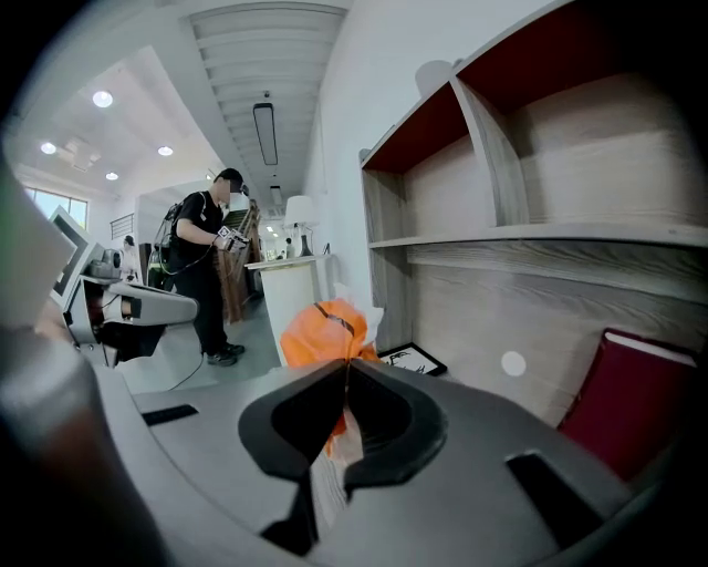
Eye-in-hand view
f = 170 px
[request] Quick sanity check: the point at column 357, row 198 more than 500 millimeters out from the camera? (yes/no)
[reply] Yes.
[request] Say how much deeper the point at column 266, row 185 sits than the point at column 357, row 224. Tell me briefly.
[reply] 2474 millimeters, approximately.
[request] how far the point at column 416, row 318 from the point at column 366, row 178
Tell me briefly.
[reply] Somewhere around 422 millimeters.
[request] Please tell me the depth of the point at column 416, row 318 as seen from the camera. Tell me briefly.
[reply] I'd estimate 483 millimeters.
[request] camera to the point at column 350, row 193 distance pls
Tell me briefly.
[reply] I'd say 841 millimeters.
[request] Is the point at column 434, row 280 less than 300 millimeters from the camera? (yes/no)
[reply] No.
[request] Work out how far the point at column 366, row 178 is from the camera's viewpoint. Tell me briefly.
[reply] Maybe 401 millimeters.
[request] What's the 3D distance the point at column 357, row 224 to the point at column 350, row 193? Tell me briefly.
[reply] I get 196 millimeters.
